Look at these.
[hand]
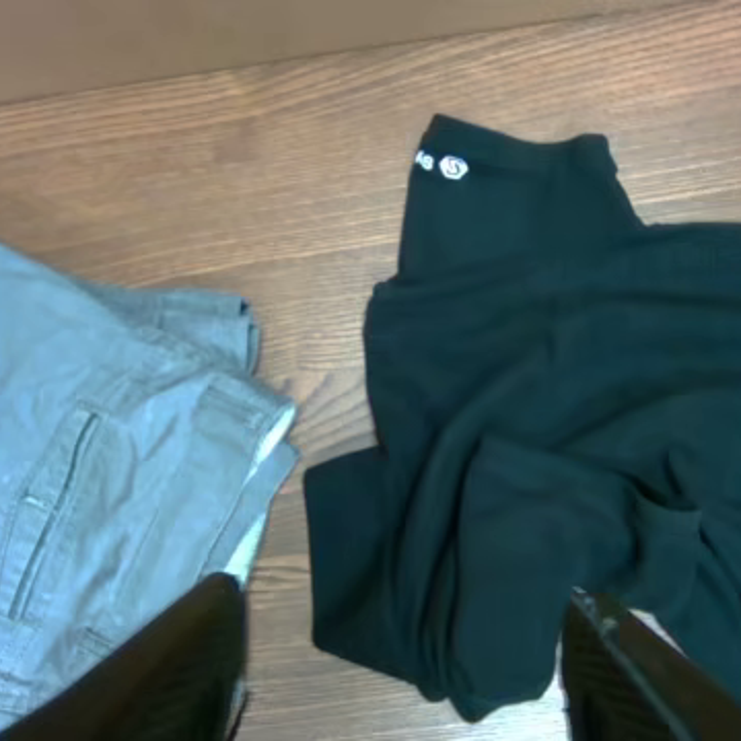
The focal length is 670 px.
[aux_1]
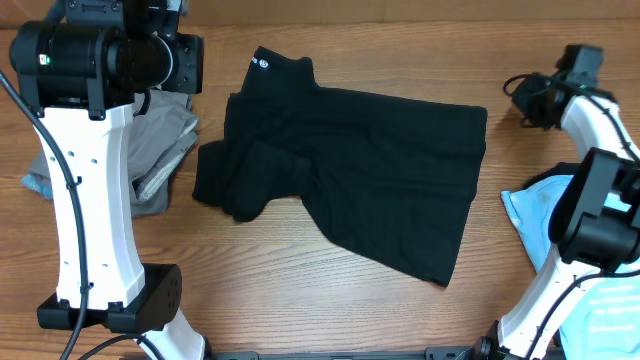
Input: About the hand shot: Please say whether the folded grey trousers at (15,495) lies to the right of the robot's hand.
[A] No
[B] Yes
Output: [A]
